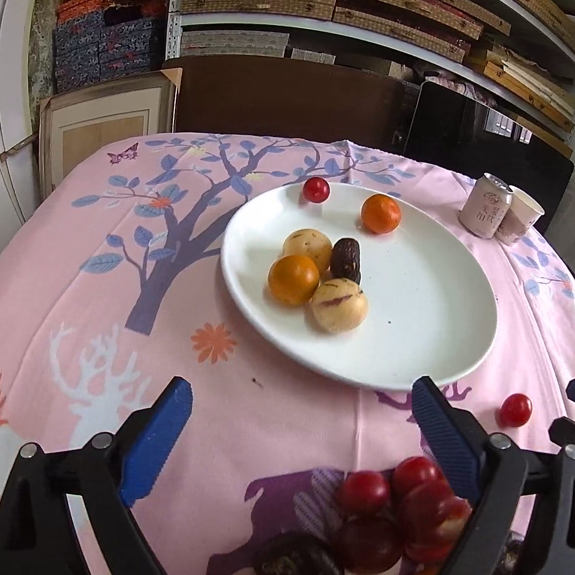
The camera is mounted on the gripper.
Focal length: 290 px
Q: Is the claim 'the white plate seen at (424, 331) is not on the right side of the photo' correct?
A: No
Q: Suppose the small red tomato seen at (316, 189) and the striped yellow fruit seen at (339, 306) were shifted, keeping their distances from the camera, so it looked straight through both. Which would be at the back, the small red tomato seen at (316, 189) or the striped yellow fruit seen at (339, 306)?
A: The small red tomato
Q: In a vertically flipped version of this photo, is the white plate seen at (424, 331) on the right or left?
A: Right
